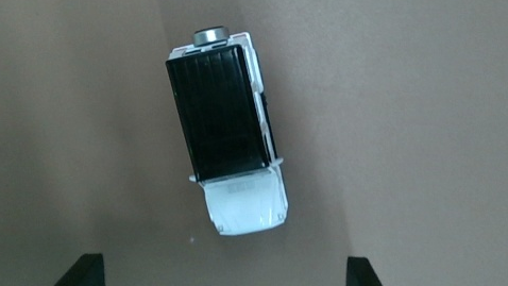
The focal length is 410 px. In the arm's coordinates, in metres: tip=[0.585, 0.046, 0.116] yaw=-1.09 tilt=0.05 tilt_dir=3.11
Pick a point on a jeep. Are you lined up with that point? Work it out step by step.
Jeep: pixel (225, 135)
Spot straight below the gripper: (241, 192)
Offset right in the image ≈ -0.007 m
Offset up in the image ≈ 0.039 m
Image right, in the arm's axes = (cos(yaw), sin(yaw)) = (cos(-1.09), sin(-1.09)) = (0.462, -0.887)
Image up, in the arm's axes = (-sin(yaw), cos(yaw)) = (0.887, 0.462)
Move = offset right * image right + offset up * image up = -0.007 * (0.462, -0.887) + 0.039 * (0.887, 0.462) = (0.031, 0.024) m
Goal = tip + move = (0.585, 0.046) + (0.031, 0.024) = (0.616, 0.070) m
Length of the move = sqrt(0.031^2 + 0.024^2) = 0.039 m
Lined up (within 0.02 m)? 0.039 >= 0.02, so no
